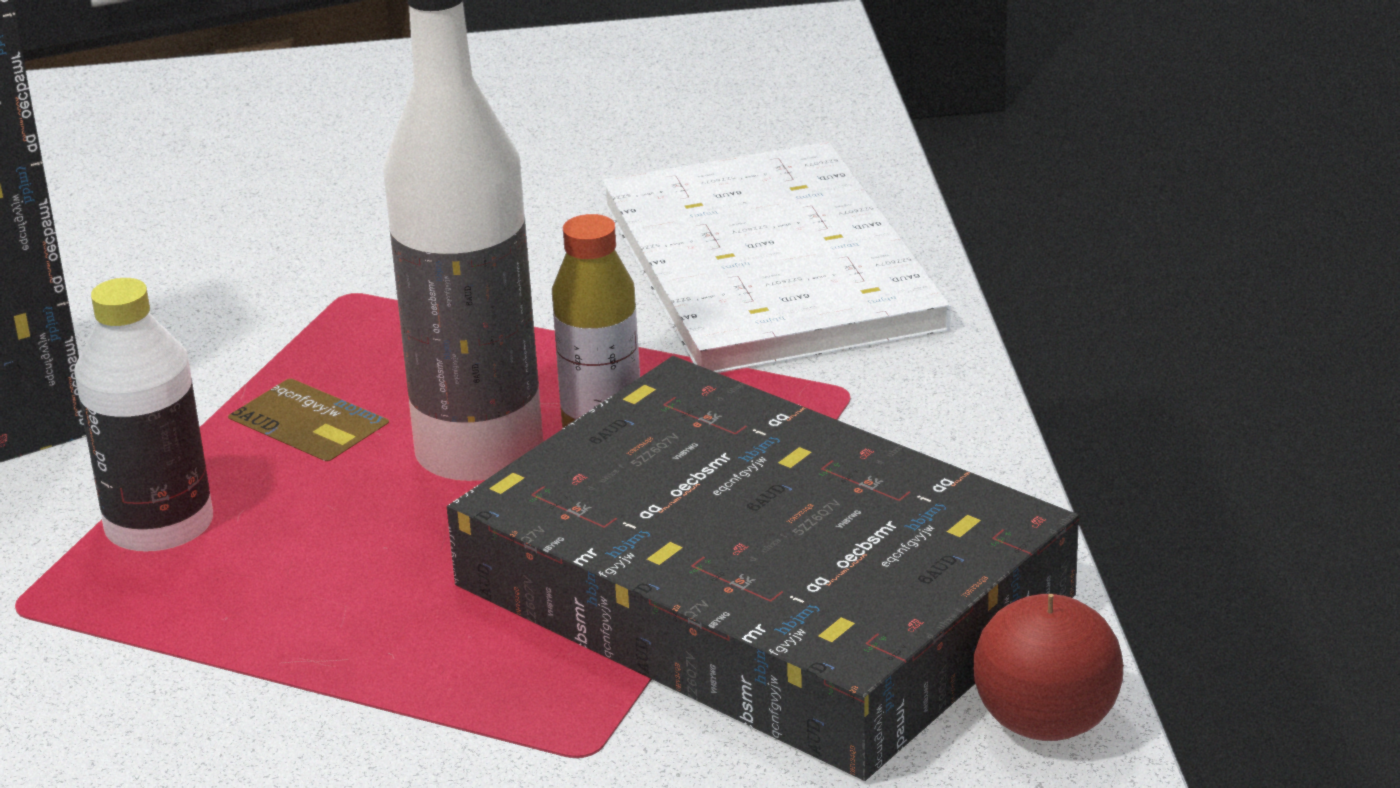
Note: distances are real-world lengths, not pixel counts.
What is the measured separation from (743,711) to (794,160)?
0.583m

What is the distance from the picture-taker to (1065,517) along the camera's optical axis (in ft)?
4.721

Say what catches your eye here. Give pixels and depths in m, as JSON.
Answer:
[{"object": "bottle", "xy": [141, 424], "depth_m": 1.496}, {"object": "book", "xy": [772, 258], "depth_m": 1.757}]

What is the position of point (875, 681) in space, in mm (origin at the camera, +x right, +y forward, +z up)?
(85, 1328, -139)

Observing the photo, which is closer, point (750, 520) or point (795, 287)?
point (750, 520)

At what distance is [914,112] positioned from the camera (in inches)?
134.81

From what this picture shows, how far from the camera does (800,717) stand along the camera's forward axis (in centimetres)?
135.7

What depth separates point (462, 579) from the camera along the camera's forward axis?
1.492 meters

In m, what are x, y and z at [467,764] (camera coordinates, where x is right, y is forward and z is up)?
(-0.116, 1.374, -0.185)

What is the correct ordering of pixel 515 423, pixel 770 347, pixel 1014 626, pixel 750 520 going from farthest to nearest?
pixel 770 347
pixel 515 423
pixel 750 520
pixel 1014 626

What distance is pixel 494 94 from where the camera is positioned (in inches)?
79.67

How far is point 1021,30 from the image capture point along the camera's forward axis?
3.642m

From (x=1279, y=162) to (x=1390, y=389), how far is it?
0.516 m

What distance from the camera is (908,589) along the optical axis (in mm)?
1391

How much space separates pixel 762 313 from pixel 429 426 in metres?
0.239

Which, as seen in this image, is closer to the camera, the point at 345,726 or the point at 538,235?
the point at 345,726

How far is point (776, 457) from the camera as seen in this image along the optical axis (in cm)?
149.8

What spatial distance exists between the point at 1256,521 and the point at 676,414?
1263mm
